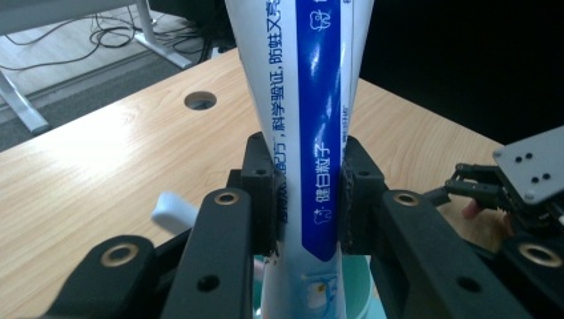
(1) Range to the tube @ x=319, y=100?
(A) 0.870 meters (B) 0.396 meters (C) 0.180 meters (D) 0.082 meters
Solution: (D) 0.082 meters
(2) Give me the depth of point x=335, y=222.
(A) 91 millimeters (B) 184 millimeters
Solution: (A) 91 millimeters
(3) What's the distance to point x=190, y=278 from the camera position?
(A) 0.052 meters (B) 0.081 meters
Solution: (A) 0.052 meters
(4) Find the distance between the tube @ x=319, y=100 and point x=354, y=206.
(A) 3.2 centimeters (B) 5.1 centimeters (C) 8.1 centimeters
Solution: (A) 3.2 centimeters
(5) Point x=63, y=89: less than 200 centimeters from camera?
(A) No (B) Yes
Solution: (B) Yes
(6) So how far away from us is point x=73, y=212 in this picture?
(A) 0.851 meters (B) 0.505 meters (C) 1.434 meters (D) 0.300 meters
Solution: (D) 0.300 meters
